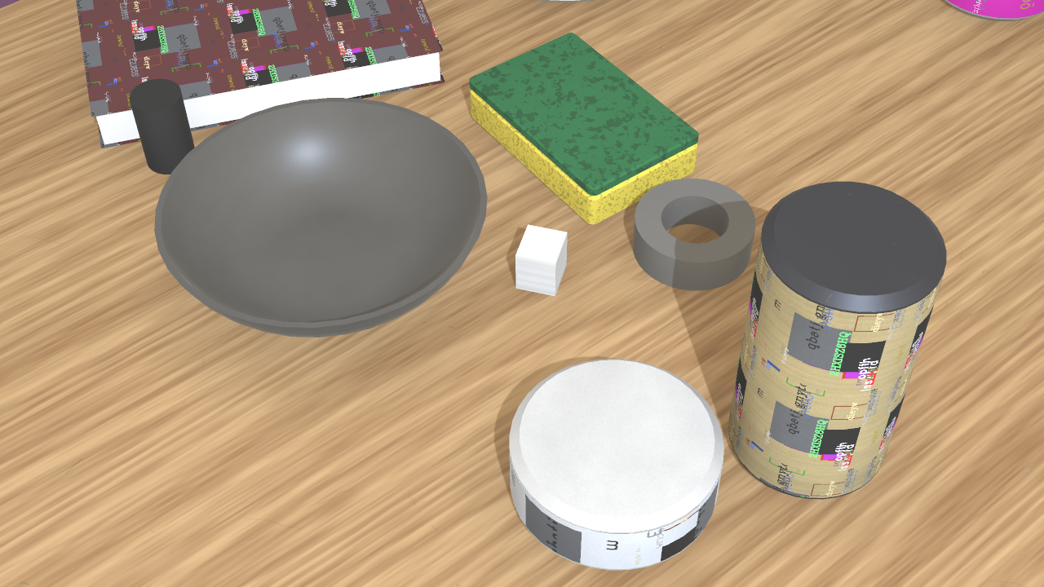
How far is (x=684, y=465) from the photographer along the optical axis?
1.735 feet

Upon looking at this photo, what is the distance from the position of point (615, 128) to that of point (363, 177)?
0.13m

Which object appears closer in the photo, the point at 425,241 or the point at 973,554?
the point at 973,554

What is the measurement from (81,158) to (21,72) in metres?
0.09

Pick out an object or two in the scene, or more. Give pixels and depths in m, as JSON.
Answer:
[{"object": "can", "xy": [615, 463], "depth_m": 0.530}]

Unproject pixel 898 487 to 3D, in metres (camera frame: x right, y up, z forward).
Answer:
(0.155, -0.080, 0.563)

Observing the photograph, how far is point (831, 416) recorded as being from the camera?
51.4 centimetres

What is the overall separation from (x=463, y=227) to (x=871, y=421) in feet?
0.69

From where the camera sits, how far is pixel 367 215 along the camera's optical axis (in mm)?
668

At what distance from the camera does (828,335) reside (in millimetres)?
483

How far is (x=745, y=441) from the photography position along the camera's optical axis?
1.824 ft

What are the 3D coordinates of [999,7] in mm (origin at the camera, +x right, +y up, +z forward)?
(268, 160, 767)

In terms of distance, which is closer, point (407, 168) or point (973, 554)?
point (973, 554)

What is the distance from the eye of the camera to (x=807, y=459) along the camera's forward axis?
21.11 inches

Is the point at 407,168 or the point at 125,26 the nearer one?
the point at 407,168

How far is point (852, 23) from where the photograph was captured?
77.8 cm

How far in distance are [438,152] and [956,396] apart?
264 mm

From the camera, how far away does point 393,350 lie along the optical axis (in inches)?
24.21
